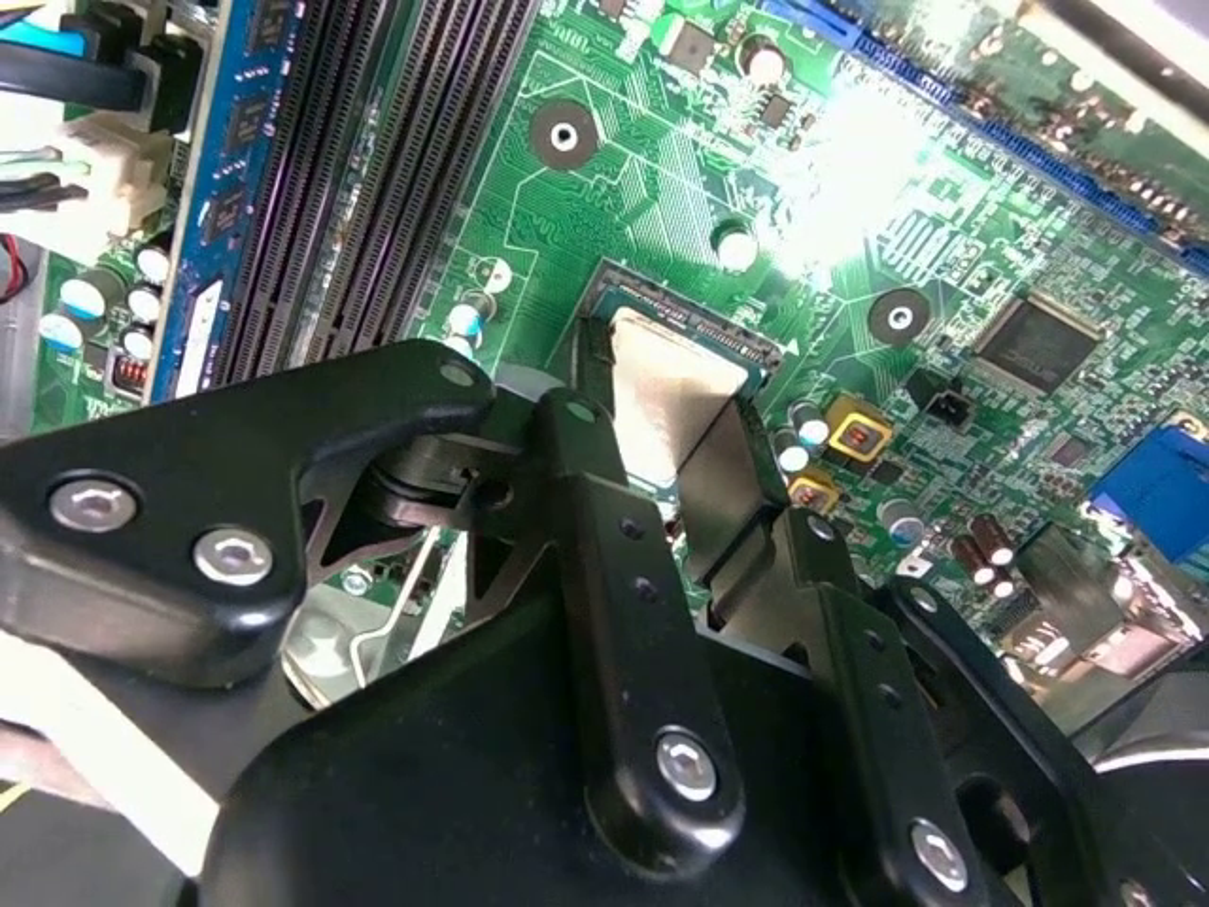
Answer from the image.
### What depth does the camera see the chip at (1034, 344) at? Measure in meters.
Approximately 0.153 meters.

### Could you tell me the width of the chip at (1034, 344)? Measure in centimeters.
Approximately 1.6 centimeters.

